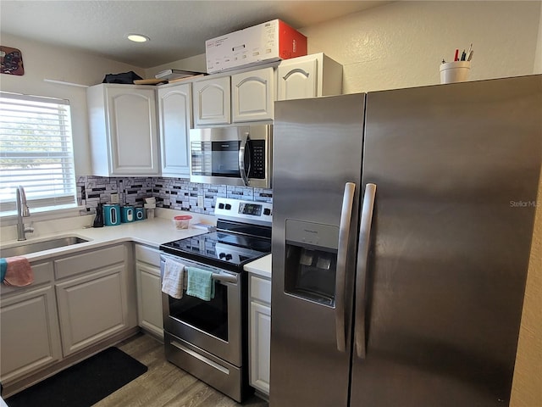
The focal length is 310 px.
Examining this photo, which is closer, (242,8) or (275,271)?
(275,271)

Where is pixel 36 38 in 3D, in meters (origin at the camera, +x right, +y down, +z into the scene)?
(-1.76, -1.24, 2.31)

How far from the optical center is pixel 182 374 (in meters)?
2.14

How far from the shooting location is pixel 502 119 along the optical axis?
0.90m

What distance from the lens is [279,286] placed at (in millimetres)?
1425

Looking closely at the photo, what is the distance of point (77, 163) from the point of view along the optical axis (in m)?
2.70

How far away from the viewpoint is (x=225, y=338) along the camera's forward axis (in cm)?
188

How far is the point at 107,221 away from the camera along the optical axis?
2.81m

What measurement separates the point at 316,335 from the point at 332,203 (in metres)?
0.59

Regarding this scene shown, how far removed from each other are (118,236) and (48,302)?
24.0 inches

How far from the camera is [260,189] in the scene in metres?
2.40

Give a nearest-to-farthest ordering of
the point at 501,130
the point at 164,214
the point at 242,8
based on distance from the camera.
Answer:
1. the point at 501,130
2. the point at 242,8
3. the point at 164,214

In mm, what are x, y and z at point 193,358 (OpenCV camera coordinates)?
(-522, 1041, 2068)

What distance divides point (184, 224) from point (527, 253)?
233 centimetres

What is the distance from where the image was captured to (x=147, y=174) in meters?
2.71

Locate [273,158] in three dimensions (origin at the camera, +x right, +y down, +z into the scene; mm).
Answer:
(13, -197, 1357)

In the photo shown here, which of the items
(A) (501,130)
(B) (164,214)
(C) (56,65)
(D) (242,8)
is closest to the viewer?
(A) (501,130)

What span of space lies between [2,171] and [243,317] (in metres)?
2.09

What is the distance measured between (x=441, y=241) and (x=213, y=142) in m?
1.62

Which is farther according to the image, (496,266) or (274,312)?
(274,312)

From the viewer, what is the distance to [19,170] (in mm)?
2371

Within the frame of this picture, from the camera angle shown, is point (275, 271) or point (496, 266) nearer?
point (496, 266)

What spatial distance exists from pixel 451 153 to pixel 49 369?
272 cm
